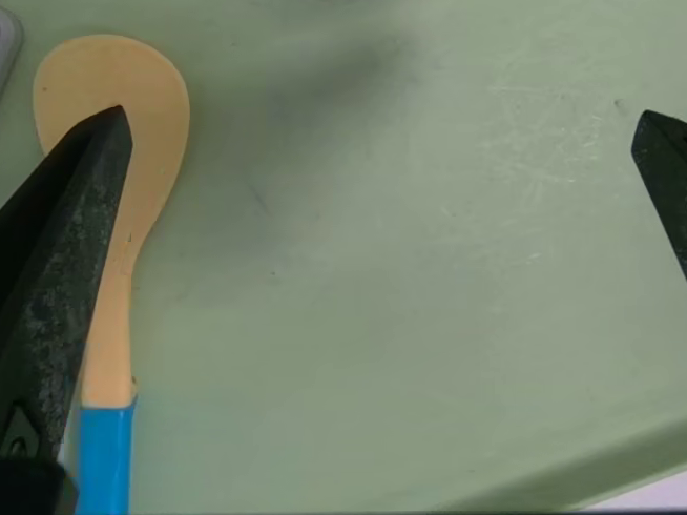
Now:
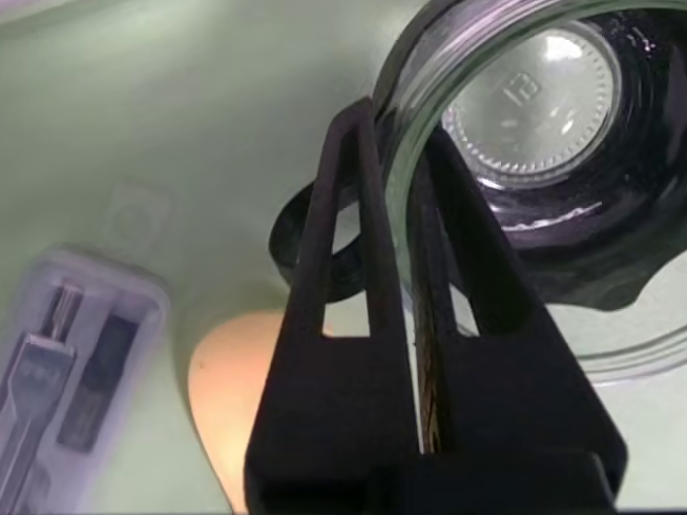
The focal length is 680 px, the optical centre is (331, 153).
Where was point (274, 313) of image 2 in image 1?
[113, 43]
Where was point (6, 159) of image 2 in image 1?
out of view
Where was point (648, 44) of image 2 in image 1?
out of view
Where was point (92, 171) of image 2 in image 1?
out of view
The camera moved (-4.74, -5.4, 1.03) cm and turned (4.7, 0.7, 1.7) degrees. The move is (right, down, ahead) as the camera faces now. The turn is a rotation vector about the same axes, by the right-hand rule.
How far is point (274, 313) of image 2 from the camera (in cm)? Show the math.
Match in image 1: (113, 43)
Lens distortion: small
Without the rotation = (113, 43) rotated by (-4.7, -0.7, -1.7) degrees = (104, 106)
Disparity in y = 106 - 313 = -207 px
Pixels from centre = 106 - 153 = -47 px
Depth = (focal length · move down - pixels from centre · move ahead) / disparity = (680 · (-5.4) - (-47) · 1.03) / (-207) = (-3672 - (-48.41)) / (-207) = -3623.59 / (-207) = 17.5 cm
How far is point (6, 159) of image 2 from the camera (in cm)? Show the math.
Match in image 1: out of view, so can't triangulate
Depth by eye ≈ 17.2 cm
